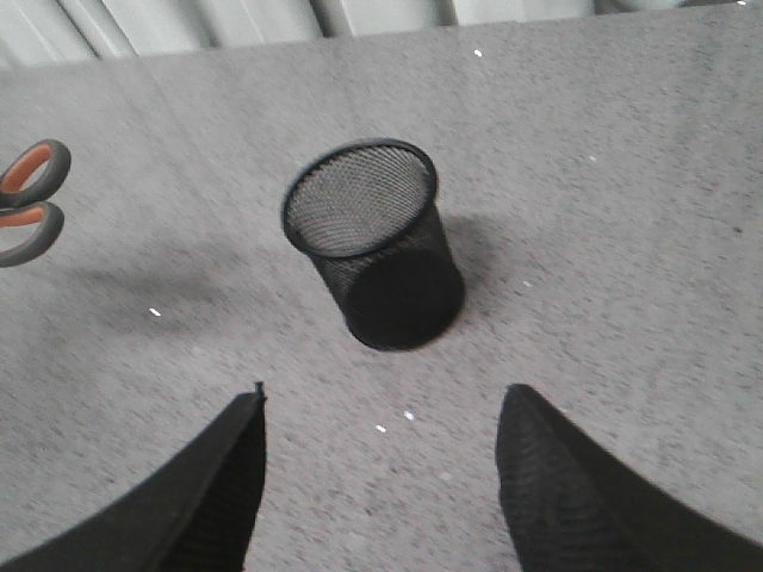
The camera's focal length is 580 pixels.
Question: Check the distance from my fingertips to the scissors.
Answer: Around 285 millimetres.

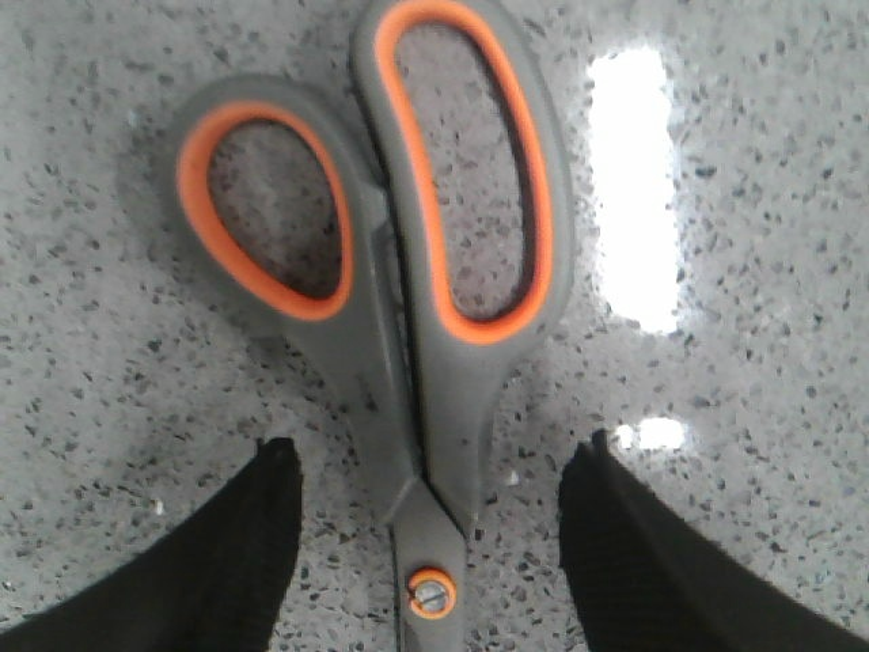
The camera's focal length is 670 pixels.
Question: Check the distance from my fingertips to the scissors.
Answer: Around 23 millimetres.

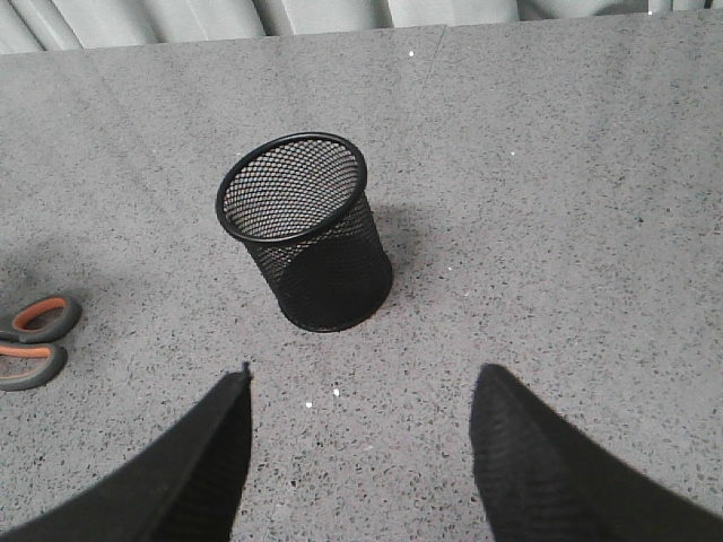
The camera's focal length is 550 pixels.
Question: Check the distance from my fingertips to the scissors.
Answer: Around 384 millimetres.

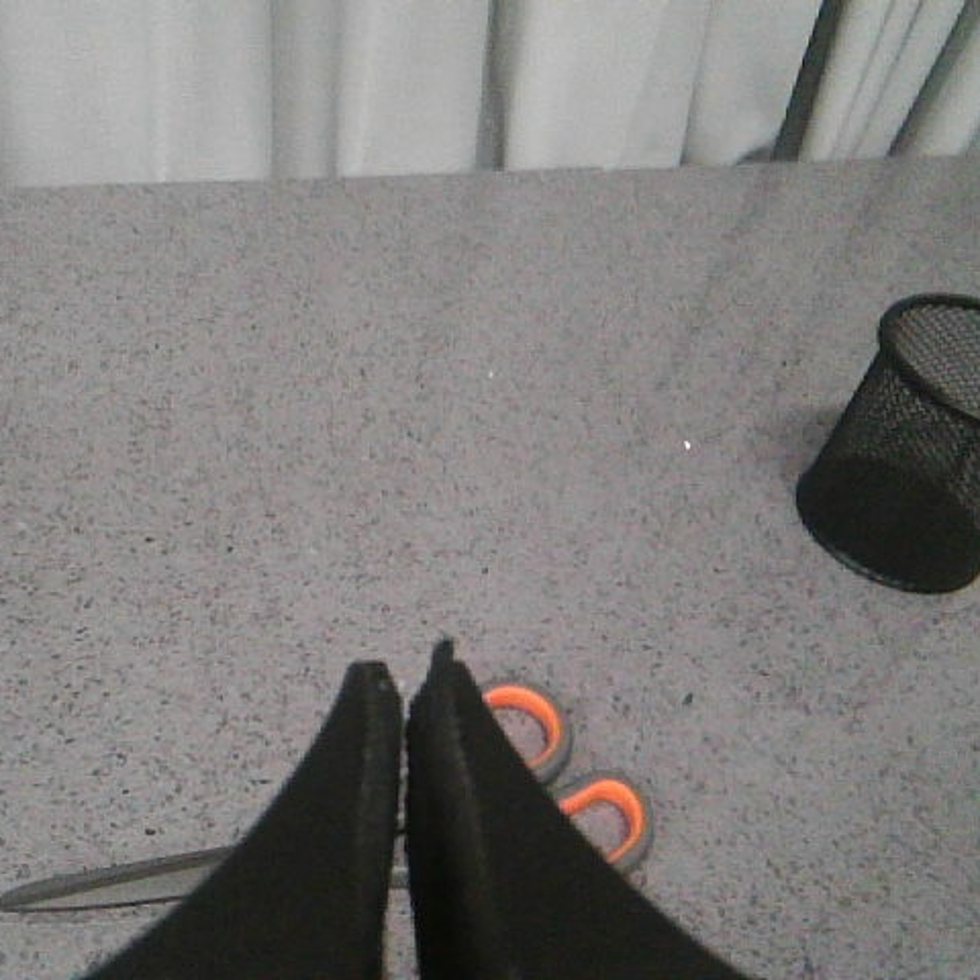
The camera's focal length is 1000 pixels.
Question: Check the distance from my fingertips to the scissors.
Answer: Around 217 millimetres.

